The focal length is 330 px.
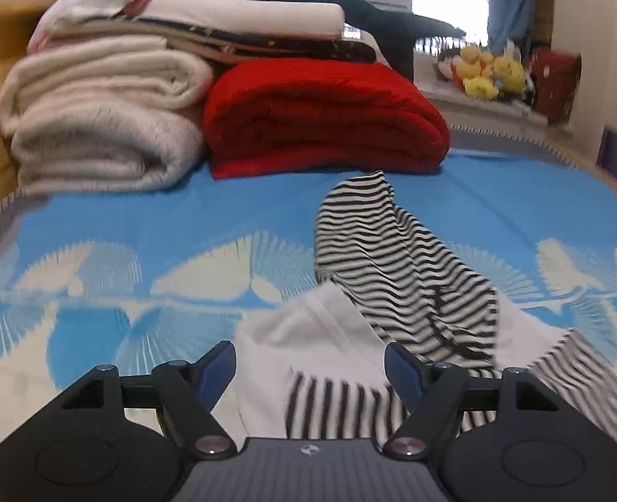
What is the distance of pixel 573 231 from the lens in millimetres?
596

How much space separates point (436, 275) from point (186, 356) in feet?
1.138

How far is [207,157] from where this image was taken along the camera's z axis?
778mm

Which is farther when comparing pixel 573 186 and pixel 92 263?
pixel 573 186

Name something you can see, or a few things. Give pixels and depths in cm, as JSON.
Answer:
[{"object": "folded red blanket", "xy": [320, 117], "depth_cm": 64.7}, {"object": "small black-and-white striped garment", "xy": [391, 273], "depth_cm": 43.1}]

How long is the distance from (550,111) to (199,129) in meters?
1.468

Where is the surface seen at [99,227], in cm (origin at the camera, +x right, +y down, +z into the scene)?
(-40.3, -5.0, 55.0)

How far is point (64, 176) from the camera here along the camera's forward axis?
65.2 cm

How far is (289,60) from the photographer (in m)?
0.662

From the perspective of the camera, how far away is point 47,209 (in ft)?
1.984

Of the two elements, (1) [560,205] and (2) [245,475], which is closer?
(2) [245,475]

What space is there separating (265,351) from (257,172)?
1.565ft

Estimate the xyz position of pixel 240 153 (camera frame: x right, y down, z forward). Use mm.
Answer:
(-150, -214, 700)

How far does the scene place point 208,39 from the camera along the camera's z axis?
617mm

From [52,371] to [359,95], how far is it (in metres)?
0.698

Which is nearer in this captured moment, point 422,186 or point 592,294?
point 592,294

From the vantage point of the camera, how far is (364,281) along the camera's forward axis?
1.374ft

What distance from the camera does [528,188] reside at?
2.509 feet
